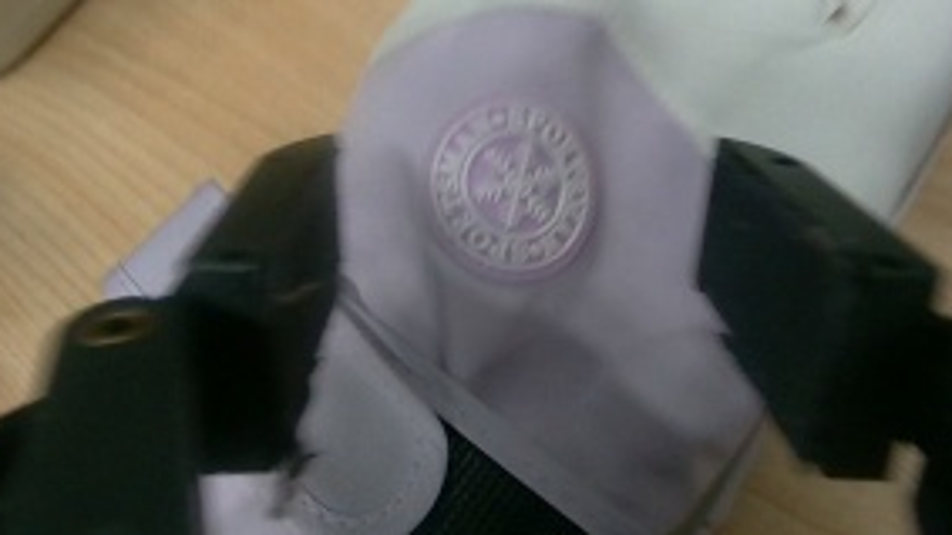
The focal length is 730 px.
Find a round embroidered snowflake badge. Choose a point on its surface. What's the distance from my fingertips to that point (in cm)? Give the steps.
Where the fingertips would meet: at (507, 203), depth ≈ 11.2 cm
Round embroidered snowflake badge: at (513, 183), depth ≈ 11.7 cm
Forward = object depth - fingertip depth = 11.7 - 11.2 = 0.5 cm
Right of the fingertips ≈ 0.1 cm
Down from the fingertips ≈ -0.3 cm
Distance = √(forward² + right² + down²) = √(0.5² + 0.1² + (-0.3)²) = 0.6 cm
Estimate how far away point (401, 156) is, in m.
0.114
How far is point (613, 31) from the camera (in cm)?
12.6
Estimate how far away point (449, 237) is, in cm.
11.7
